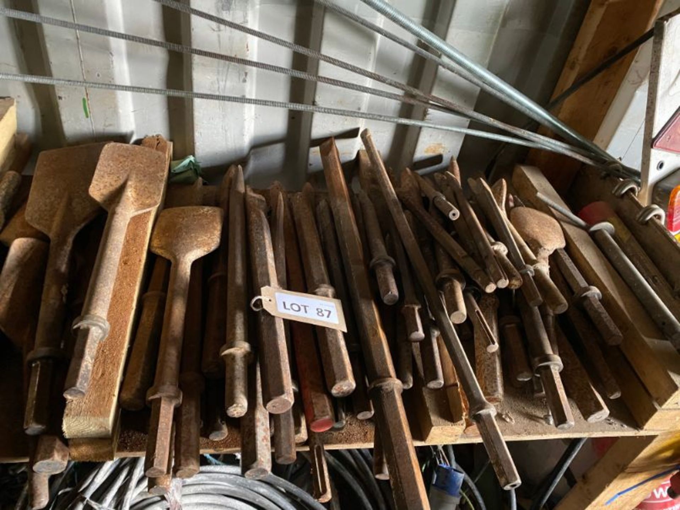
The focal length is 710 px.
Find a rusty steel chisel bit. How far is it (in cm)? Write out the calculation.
Position in the image: (448, 331)
Edge pixels: (364, 130), (508, 488)
Span in the image = √((508 - 364)² + (488 - 130)²) = 386 px
True span ≈ 52.0 cm
Depth = focal length · true span / span in the image = 710 · 52.0 / 386 = 95.6 cm
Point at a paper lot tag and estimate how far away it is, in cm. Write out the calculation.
Position in the image: (304, 308)
Edge pixels: (260, 294), (344, 318)
Span in the image = √((344 - 260)² + (318 - 294)²) = 87 px
True span ≈ 12.2 cm
Depth = focal length · true span / span in the image = 710 · 12.2 / 87 = 99.6 cm
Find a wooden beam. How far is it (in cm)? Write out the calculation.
Position in the image: (121, 323)
Edge pixels: (86, 437), (164, 140)
Span in the image = √((164 - 86)² + (437 - 140)²) = 307 px
True span ≈ 41.1 cm
Depth = focal length · true span / span in the image = 710 · 41.1 / 307 = 95.1 cm
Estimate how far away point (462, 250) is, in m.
1.10
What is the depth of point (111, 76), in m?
1.21
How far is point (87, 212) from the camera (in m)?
1.10
